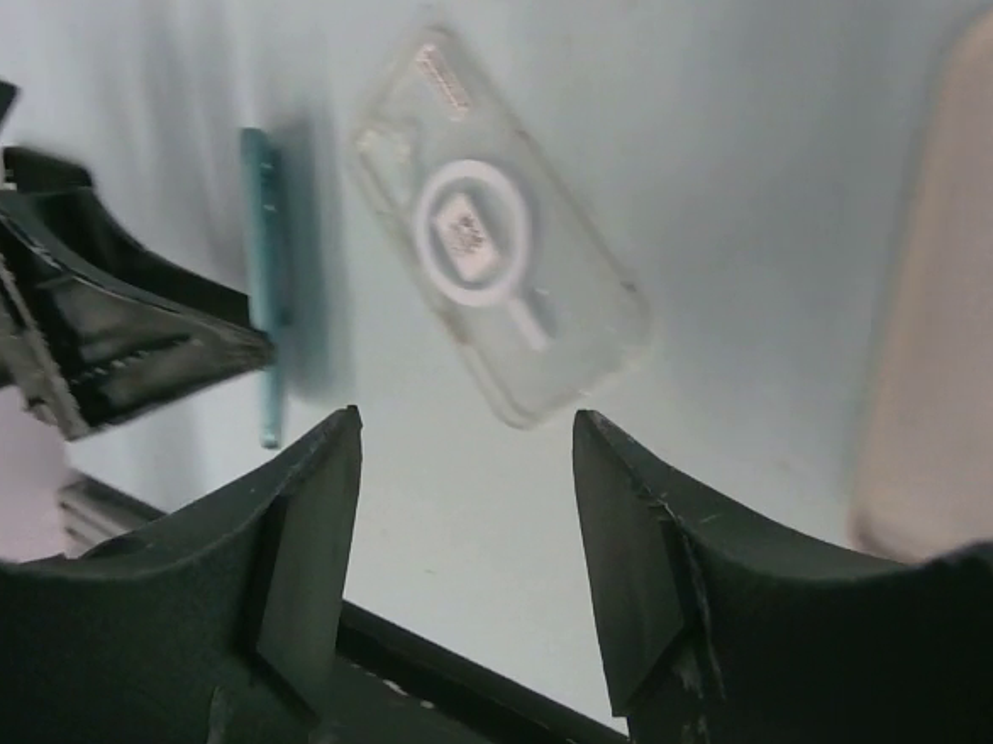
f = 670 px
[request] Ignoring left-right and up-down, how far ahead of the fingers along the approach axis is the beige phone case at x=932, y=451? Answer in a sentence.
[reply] The forward distance from the fingertips along the gripper's pointing direction to the beige phone case at x=932, y=451 is 1.1 centimetres.
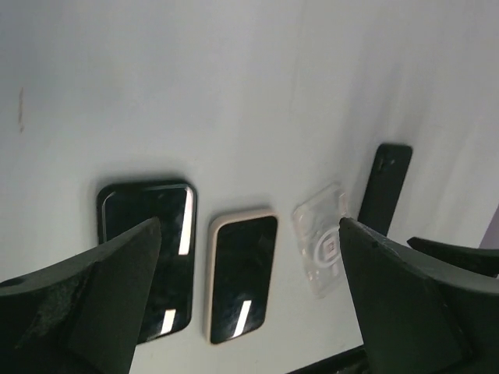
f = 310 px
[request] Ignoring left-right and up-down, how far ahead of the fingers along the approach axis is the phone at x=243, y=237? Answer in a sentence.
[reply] The forward distance from the fingertips along the gripper's pointing direction to the phone at x=243, y=237 is 6.8 centimetres.
